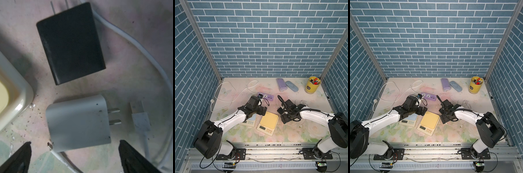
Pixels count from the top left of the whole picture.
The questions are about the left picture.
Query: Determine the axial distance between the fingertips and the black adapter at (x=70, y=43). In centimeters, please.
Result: Around 2.7 cm.
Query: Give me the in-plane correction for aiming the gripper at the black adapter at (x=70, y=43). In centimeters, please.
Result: 0.2 cm to the left; 8.3 cm up.
